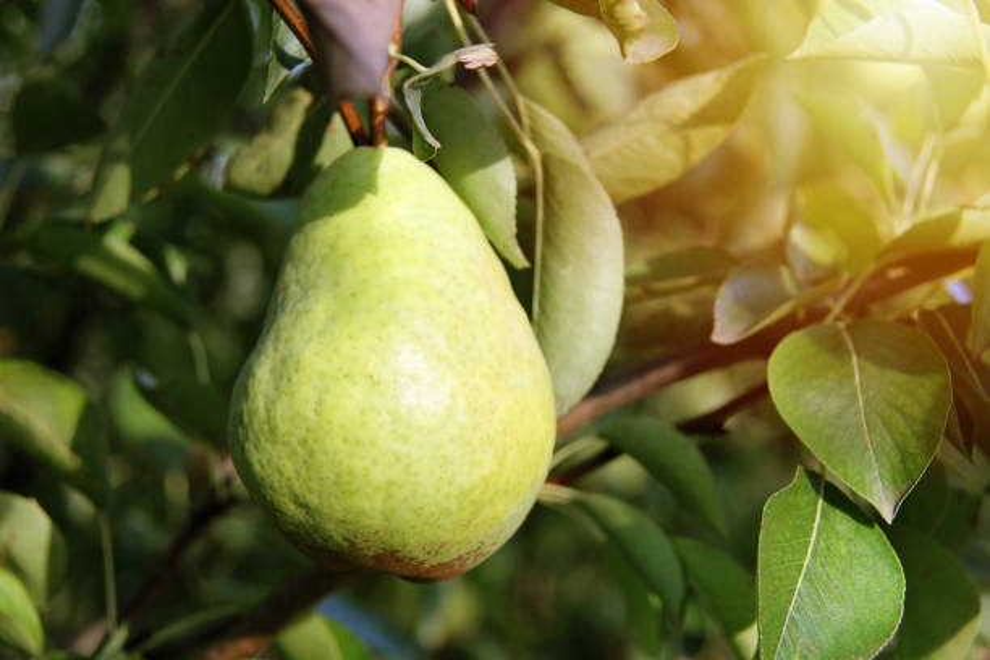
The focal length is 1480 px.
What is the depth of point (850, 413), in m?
0.331
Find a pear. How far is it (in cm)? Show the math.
Pixel: (392, 380)
Edges: (376, 148), (408, 575)
Span in pixels = sqrt((408 - 376)**2 + (575 - 148)**2) = 428 px
Actual span ~ 9.0 cm
Distance from the camera = focal length * actual span / span in pixels = 1480 * 9.0 / 428 = 31.1 cm
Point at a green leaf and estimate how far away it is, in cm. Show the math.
Pixel: (573, 264)
Edges: (557, 118), (579, 397)
Span in pixels = sqrt((579 - 557)**2 + (397 - 118)**2) = 280 px
Actual span ~ 6.6 cm
Distance from the camera = focal length * actual span / span in pixels = 1480 * 6.6 / 280 = 34.9 cm
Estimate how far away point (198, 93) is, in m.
0.389
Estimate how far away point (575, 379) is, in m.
0.346
